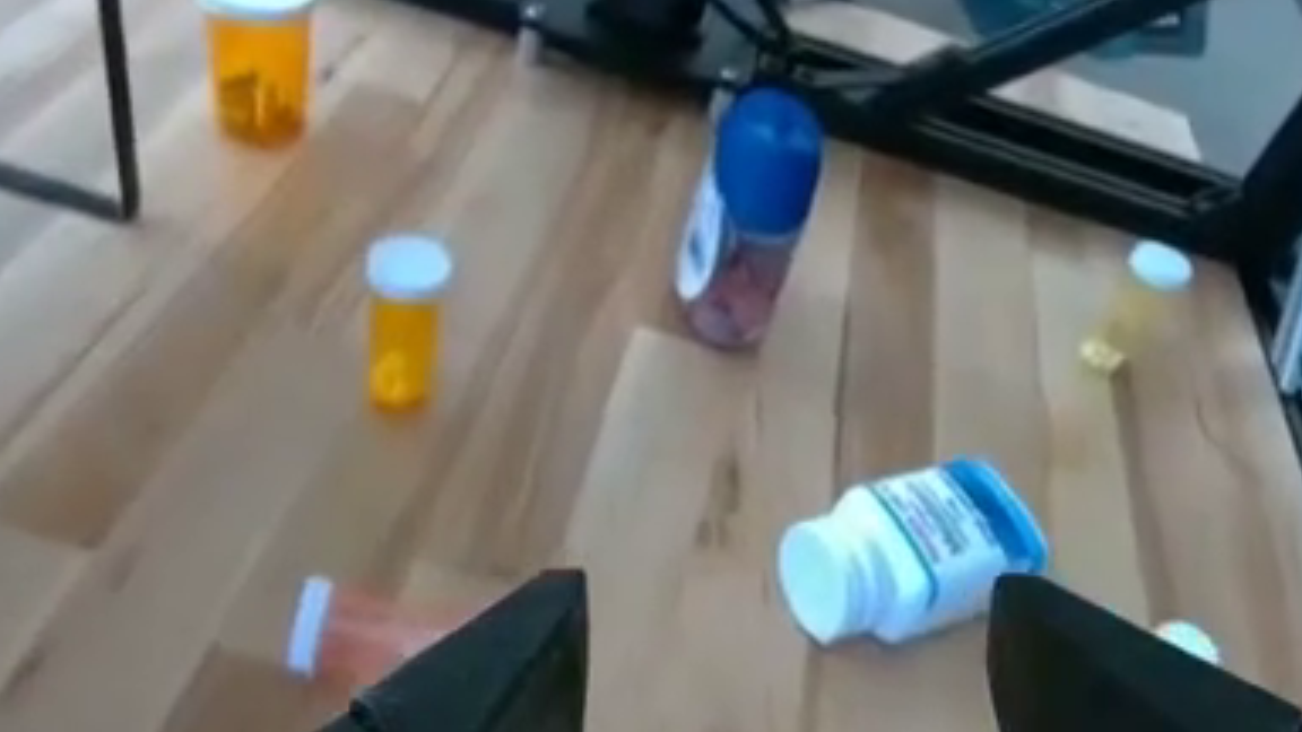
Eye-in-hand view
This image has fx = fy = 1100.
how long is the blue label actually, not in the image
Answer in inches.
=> 3.6
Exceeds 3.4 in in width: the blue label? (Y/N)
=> N
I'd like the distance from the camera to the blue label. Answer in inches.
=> 14.3
